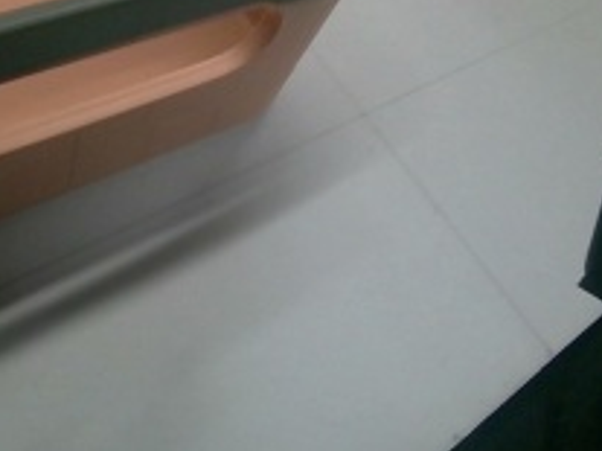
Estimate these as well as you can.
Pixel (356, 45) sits 10.2 in from the camera.
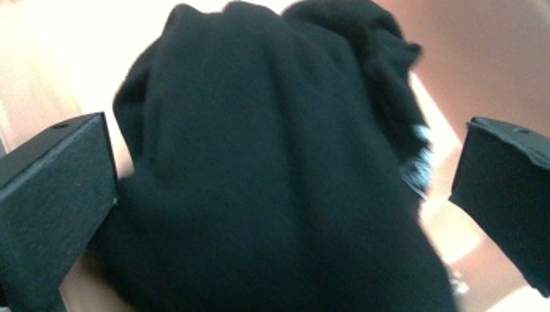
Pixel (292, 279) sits 3.2 in from the camera.
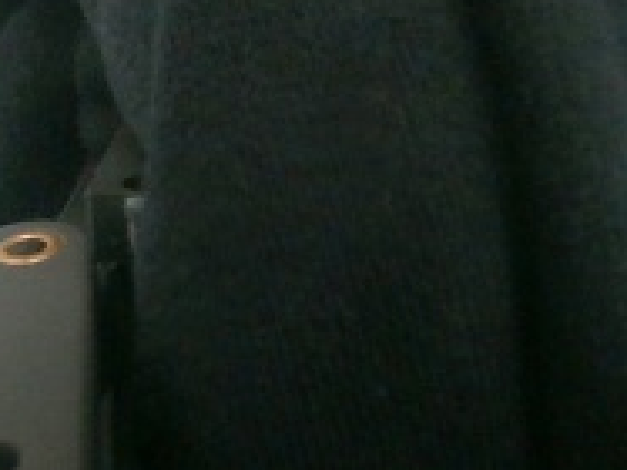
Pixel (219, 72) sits 2.3 in from the camera.
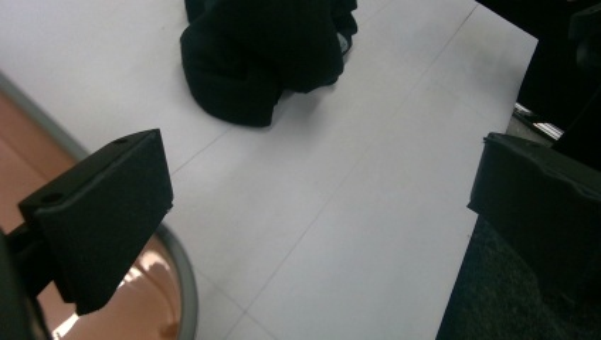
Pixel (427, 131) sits 11.7 in from the camera.
